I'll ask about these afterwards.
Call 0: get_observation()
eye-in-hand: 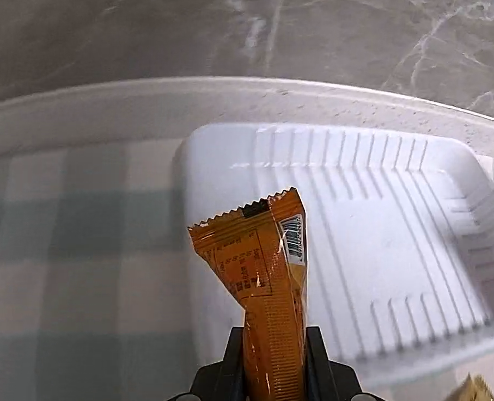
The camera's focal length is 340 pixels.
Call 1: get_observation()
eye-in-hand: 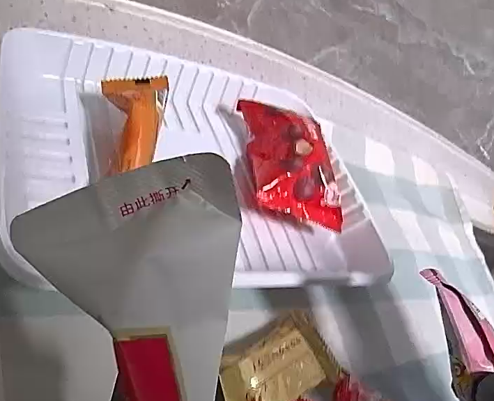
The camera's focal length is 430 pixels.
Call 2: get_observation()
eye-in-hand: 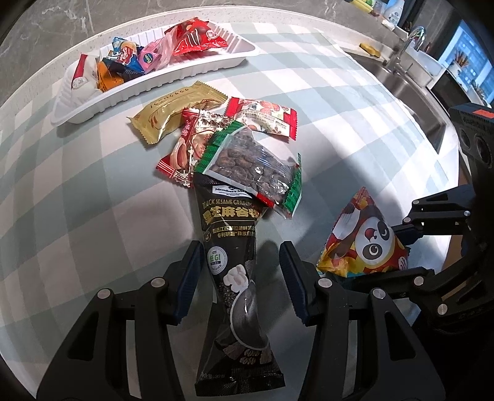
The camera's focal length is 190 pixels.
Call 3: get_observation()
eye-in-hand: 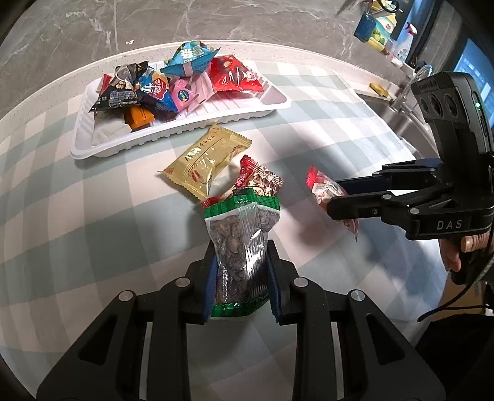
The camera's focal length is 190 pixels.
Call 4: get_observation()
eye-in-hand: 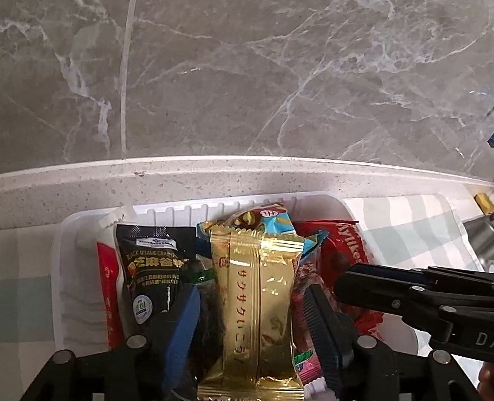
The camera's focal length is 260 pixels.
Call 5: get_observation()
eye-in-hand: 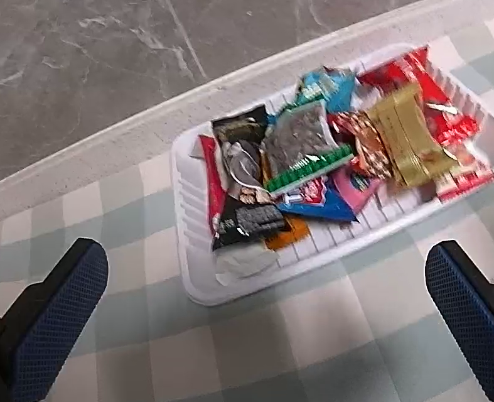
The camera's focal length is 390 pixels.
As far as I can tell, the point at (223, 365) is 26.0cm from the camera.
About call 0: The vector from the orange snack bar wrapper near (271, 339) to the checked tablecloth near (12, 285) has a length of 19.4cm.
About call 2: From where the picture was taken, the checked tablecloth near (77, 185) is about 12.8cm away.
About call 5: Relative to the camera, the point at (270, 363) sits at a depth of 25.0cm.
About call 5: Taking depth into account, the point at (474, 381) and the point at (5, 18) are 47.5cm apart.
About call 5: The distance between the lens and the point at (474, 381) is 19.0cm.
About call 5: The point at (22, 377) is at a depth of 6.7cm.
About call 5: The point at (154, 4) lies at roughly 31.6cm from the camera.
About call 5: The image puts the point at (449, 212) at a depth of 26.7cm.
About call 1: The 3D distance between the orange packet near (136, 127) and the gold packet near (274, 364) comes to 15.1cm.
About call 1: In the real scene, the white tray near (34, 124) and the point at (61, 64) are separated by 6.0cm, point to point.
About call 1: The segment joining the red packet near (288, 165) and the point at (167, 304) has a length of 22.4cm.
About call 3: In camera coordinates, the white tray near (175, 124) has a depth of 16.9cm.
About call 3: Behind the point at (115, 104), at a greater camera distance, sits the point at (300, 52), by 21.6cm.
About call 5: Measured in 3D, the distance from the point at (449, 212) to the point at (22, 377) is 28.4cm.
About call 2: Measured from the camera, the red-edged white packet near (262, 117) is 16.3cm away.
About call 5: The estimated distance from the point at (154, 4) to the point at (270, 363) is 31.3cm.
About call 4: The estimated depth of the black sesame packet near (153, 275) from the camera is 13.2cm.
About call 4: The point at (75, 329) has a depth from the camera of 13.0cm.
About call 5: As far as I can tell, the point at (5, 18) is 28.9cm from the camera.
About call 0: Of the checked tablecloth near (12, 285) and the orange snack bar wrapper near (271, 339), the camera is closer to the orange snack bar wrapper.
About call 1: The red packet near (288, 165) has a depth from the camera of 29.8cm.
